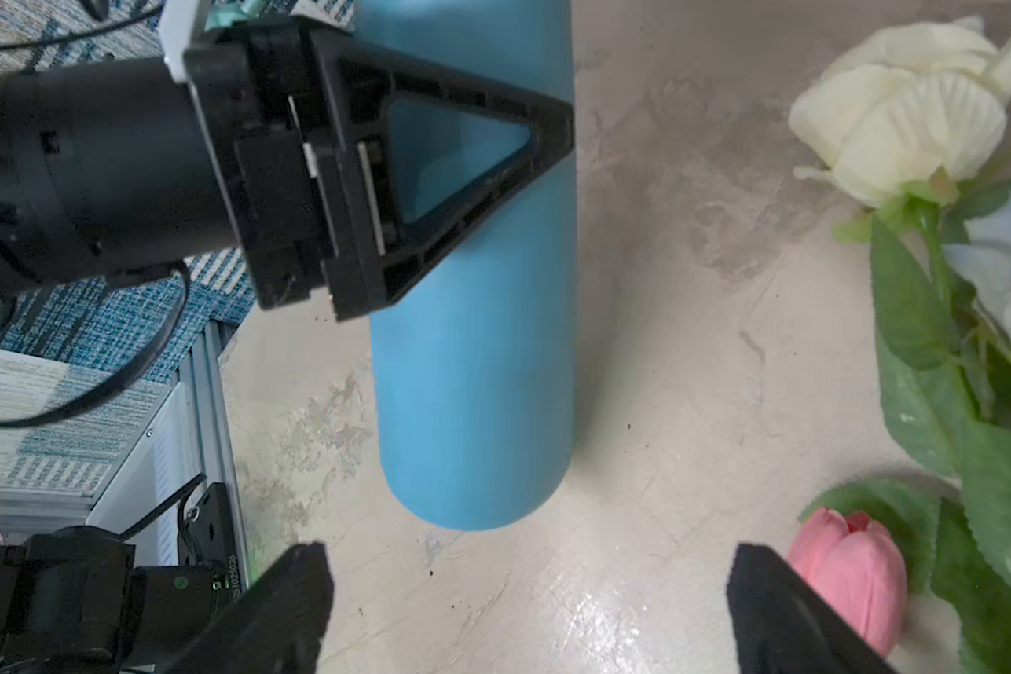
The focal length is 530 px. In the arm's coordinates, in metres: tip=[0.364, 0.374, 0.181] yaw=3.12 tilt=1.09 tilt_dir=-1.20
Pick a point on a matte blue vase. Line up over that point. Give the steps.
Matte blue vase: at (475, 338)
Where the gripper would land: (771, 587)
Offset right in the picture ≈ -0.063 m
Offset up in the picture ≈ 0.077 m
Picture right, in the arm's axes = (cos(yaw), sin(yaw)) = (cos(3.12), sin(3.12)) = (-1.000, 0.022)
Picture up, in the arm's axes = (-sin(yaw), cos(yaw)) = (-0.022, -1.000)
Move = offset right * picture right + offset up * picture up = -0.063 * (-1.000, 0.022) + 0.077 * (-0.022, -1.000) = (0.061, -0.078) m
New position = tip + move = (0.364, 0.374) + (0.061, -0.078) = (0.425, 0.296) m
Distance to move = sqrt(0.061^2 + (-0.078)^2) = 0.099 m
Lined up already (within 0.02 m)? 0.099 >= 0.02, so no
